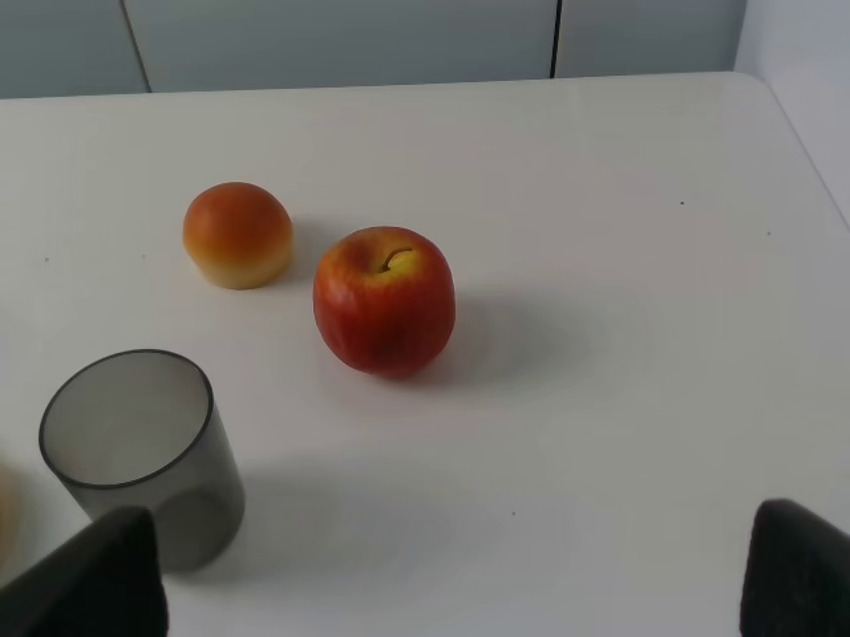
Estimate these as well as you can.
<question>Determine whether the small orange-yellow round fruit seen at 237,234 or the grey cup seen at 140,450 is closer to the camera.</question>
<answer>The grey cup, it seems.</answer>
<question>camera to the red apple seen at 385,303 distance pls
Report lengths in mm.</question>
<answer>I'd say 411 mm.</answer>
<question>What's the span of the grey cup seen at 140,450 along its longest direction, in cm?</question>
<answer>Looks like 11.0 cm.</answer>
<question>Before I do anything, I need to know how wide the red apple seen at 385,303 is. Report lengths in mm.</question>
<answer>Approximately 76 mm.</answer>
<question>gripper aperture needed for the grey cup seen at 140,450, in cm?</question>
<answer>Around 6.8 cm, I'd say.</answer>
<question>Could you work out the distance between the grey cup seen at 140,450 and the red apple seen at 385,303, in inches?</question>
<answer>~5.5 in</answer>
